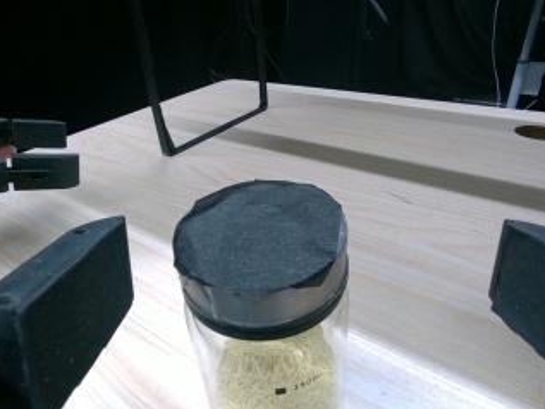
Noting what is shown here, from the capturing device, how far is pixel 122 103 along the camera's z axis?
1.355 metres

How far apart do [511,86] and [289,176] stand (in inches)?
80.50

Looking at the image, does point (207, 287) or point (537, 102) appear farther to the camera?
point (537, 102)

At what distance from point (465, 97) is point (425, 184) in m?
2.104

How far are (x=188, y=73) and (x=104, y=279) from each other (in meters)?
1.675

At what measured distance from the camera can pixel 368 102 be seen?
1.874ft

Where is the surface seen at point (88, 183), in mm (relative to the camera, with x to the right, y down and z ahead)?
(-195, -23, 396)

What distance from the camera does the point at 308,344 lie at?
0.112 m

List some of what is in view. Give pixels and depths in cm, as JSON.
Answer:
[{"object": "upright black-lidded jar", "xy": [260, 296], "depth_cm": 9.7}]

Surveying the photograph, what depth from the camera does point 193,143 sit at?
0.467 meters

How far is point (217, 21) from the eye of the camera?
167.6 centimetres

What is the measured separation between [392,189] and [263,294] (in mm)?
272

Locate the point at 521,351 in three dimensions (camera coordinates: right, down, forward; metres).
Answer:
(0.130, 0.077, 0.192)

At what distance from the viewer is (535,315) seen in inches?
3.07

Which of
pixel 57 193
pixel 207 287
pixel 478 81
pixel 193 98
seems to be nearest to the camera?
pixel 207 287

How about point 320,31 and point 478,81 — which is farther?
point 478,81

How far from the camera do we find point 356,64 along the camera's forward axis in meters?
1.699

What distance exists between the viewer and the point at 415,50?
84.73 inches
